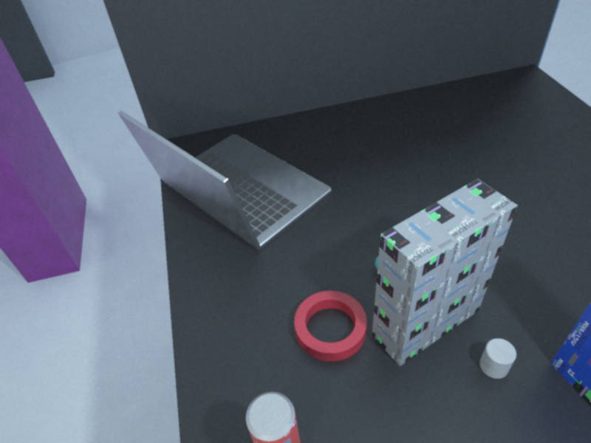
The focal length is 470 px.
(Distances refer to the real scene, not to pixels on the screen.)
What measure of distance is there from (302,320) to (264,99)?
1.951 feet

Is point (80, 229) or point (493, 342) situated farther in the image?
point (80, 229)

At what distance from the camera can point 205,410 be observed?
2.131ft

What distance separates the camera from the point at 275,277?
801mm

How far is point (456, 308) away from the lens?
0.663 meters

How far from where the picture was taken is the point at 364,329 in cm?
69.2

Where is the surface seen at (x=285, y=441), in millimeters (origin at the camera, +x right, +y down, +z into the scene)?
(-11, 237, 504)

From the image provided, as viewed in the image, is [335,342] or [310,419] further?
[335,342]

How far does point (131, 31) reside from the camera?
0.928 m

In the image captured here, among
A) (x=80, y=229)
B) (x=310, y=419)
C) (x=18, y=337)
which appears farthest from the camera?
(x=80, y=229)

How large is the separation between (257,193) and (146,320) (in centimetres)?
95.0

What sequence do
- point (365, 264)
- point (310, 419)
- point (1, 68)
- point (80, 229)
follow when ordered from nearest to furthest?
1. point (310, 419)
2. point (365, 264)
3. point (1, 68)
4. point (80, 229)

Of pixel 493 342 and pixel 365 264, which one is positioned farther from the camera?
pixel 365 264

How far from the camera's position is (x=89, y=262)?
1.878m

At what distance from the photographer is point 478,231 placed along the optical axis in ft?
1.789

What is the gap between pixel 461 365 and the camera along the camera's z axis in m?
0.668

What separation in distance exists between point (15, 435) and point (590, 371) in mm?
1536

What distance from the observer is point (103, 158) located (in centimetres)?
236.1

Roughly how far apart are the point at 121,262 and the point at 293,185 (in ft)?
3.847

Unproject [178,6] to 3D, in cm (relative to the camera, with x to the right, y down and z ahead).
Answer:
(-22.9, -42.1, 91.8)

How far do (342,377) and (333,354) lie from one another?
3.4cm

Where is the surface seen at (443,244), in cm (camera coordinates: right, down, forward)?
(16.7, 2.6, 53.0)

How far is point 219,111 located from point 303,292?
1.742 feet
